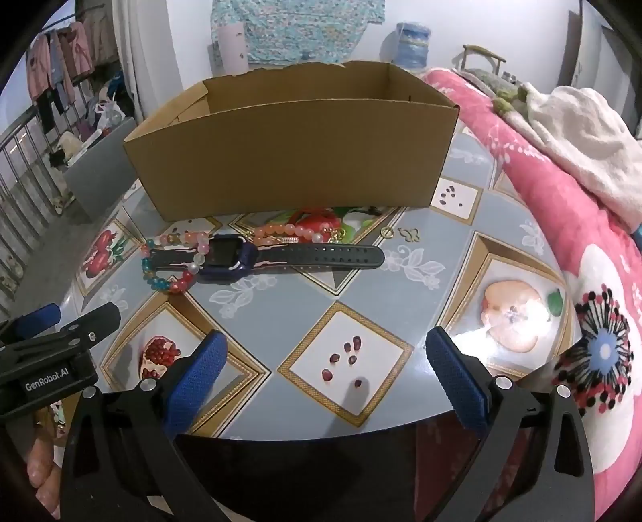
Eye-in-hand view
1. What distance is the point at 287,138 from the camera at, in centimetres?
roughly 17.6 cm
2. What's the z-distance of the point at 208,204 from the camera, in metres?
roughly 0.230 m
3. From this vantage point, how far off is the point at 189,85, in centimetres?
roughly 118.3 cm
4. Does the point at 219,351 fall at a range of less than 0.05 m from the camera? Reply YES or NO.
NO
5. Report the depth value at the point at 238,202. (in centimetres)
roughly 23.1 cm
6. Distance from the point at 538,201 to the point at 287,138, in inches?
roughly 12.0 in
